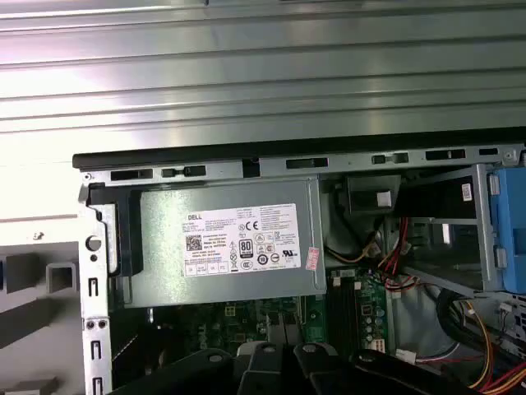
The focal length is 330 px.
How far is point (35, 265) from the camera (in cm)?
36.1
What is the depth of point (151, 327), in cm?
29.3
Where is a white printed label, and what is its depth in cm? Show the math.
Location: (247, 239)
Edges: (183, 245), (297, 235)
Size in the image = sqrt((297 - 183)^2 + (245 - 235)^2) = 114 px
True size: about 7.5 cm
Distance = focal length * true size / size in the image = 330 * 7.5 / 114 = 21.7 cm
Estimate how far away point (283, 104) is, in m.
0.383
